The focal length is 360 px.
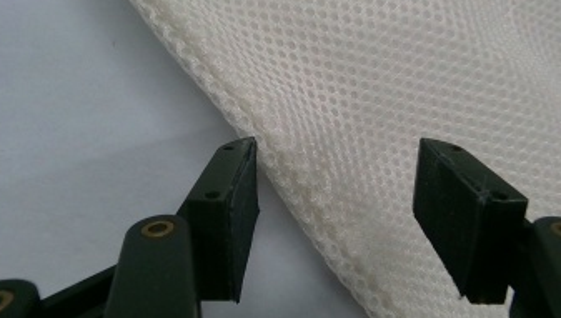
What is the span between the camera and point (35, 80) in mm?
123

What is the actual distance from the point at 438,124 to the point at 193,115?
0.093m

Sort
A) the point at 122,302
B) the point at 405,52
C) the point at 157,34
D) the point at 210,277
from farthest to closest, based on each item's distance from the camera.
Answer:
the point at 405,52, the point at 157,34, the point at 210,277, the point at 122,302

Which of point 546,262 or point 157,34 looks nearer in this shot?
point 546,262

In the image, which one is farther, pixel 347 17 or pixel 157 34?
pixel 347 17

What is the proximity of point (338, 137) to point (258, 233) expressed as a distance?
0.043 meters

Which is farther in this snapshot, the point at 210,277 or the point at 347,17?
the point at 347,17

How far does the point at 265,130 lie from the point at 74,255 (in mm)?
69

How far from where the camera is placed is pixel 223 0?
0.429 feet

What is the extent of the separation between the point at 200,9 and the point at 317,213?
8.0 centimetres

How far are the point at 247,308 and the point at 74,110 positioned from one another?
8.7cm

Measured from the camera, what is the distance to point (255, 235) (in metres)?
0.123

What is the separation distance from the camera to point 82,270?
0.112m

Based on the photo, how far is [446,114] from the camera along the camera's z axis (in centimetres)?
14.1

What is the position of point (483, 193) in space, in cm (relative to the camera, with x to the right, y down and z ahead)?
(4.1, 0.7, 7.0)

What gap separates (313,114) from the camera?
126 millimetres

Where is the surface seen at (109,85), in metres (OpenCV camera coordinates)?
(-0.059, -0.025, 0.128)

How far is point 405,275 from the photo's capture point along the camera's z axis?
0.119 metres

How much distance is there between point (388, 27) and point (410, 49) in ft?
0.041

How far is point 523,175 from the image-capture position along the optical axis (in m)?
0.144

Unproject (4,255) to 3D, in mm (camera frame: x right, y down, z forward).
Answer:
(-80, 28, 109)

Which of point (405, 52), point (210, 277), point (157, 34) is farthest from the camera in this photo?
point (405, 52)

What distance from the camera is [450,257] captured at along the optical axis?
8.0cm
